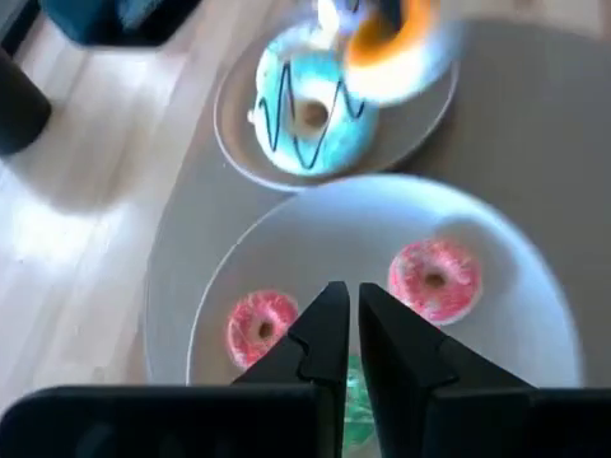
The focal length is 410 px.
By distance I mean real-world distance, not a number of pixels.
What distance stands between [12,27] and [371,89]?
58.6 centimetres

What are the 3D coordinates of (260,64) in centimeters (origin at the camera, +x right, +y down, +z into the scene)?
(-3.5, -13.0, 32.6)

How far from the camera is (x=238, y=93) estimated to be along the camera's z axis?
352mm

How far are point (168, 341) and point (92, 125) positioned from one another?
25.3 centimetres

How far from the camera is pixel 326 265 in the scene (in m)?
0.265

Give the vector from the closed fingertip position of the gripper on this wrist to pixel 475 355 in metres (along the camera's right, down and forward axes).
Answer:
(0.014, 0.001, -0.042)

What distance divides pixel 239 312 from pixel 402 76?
0.549 ft

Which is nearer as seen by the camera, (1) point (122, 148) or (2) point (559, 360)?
(2) point (559, 360)

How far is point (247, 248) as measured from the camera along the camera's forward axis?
0.267 m

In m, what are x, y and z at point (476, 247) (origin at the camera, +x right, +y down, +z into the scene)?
(0.099, 0.011, 0.233)

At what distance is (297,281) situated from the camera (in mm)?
268

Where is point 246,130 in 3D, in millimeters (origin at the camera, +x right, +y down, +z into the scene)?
(-48, -80, 338)

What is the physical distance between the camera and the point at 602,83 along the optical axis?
0.851 ft

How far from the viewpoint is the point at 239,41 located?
0.400 metres

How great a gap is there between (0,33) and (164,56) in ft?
0.878

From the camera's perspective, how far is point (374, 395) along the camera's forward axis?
0.282 feet

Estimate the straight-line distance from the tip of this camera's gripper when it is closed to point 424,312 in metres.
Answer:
0.121

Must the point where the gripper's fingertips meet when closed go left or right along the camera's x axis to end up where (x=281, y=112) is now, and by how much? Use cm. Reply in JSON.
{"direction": "left", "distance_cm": 3.0}

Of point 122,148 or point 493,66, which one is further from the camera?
point 122,148

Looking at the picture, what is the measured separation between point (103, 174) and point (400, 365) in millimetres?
378

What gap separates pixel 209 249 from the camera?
306 mm

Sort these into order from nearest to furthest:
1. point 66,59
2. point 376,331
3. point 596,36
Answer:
point 376,331 < point 596,36 < point 66,59

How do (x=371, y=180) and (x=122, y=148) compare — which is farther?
(x=122, y=148)

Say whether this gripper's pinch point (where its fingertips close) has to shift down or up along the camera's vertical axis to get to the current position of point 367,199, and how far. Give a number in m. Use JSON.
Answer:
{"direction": "up", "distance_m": 0.039}

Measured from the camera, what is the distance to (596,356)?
0.660ft

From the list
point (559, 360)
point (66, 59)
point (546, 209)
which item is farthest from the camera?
point (66, 59)

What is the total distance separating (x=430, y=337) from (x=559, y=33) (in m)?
0.310
